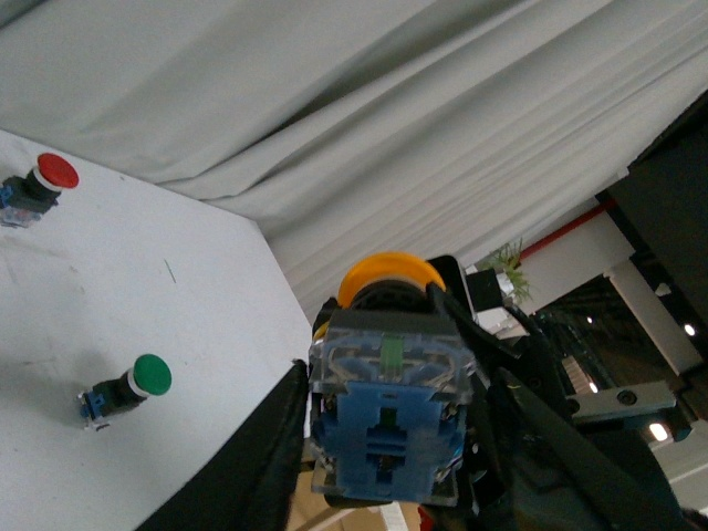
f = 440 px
the yellow button seen at (388,409) camera range - 9.1 centimetres
